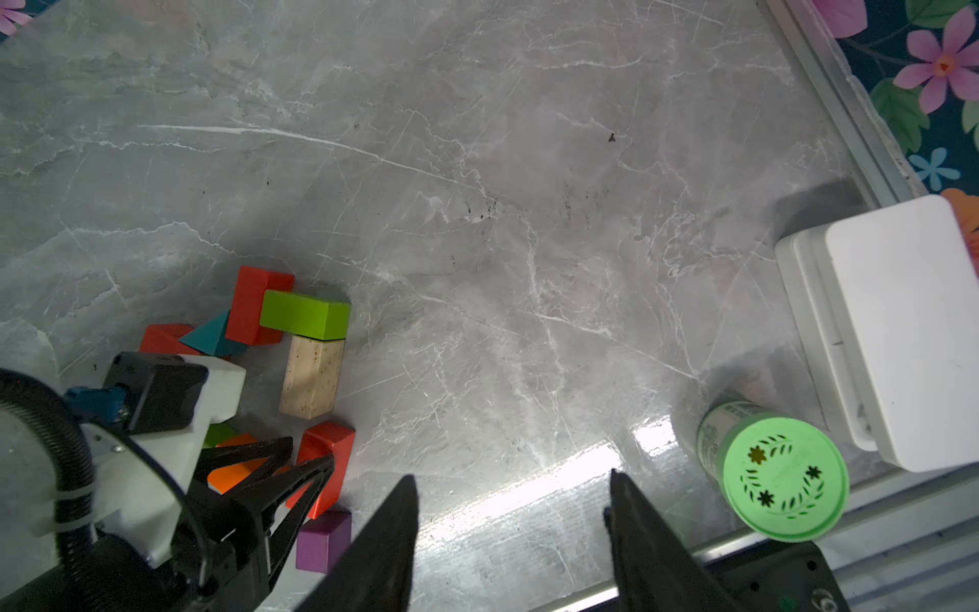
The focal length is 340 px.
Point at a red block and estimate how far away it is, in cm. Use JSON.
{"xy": [254, 307], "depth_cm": 29.1}
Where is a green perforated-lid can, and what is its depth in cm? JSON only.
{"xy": [779, 476], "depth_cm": 20.4}
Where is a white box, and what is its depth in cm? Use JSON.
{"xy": [890, 329], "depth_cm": 20.3}
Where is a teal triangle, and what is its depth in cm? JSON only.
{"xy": [211, 334], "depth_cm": 29.5}
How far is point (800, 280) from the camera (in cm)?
23.7
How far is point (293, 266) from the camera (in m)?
0.320
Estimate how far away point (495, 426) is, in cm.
28.5
